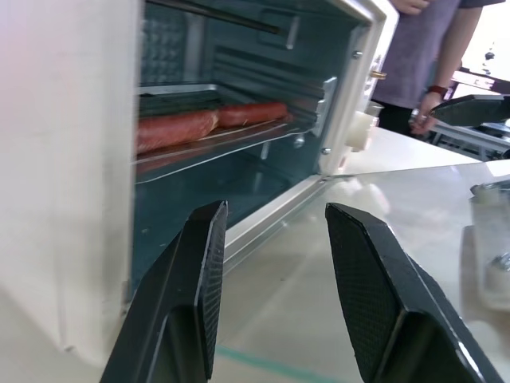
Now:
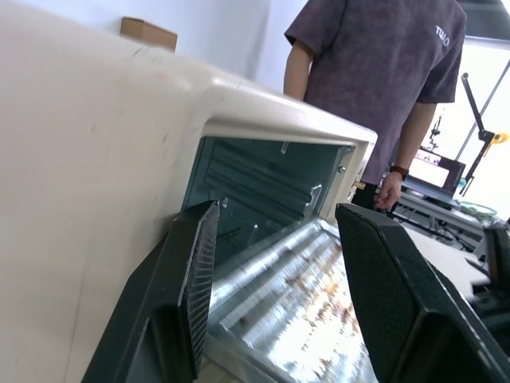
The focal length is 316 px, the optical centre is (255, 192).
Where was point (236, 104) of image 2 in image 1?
out of view
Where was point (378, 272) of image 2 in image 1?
on the gripper
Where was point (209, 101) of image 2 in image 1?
out of view
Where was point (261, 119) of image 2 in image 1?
out of view
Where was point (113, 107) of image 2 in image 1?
out of view
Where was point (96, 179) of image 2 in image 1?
out of view
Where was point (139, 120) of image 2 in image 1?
out of view
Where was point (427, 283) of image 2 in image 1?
on the gripper
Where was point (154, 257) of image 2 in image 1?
on the gripper
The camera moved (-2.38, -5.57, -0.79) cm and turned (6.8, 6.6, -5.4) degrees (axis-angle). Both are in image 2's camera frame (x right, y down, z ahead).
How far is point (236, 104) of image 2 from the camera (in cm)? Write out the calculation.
Match in image 1: out of view, so can't triangulate
Depth by eye ≈ 9.6 cm
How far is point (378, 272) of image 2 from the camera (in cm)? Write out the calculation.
Match in image 1: it moves with the camera, so can't triangulate
Depth by eye ≈ 7.3 cm
